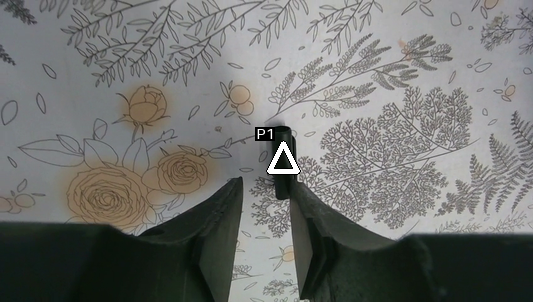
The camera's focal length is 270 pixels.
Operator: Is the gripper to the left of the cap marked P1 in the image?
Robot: Yes
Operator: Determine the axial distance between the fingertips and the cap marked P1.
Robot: 0.012 meters
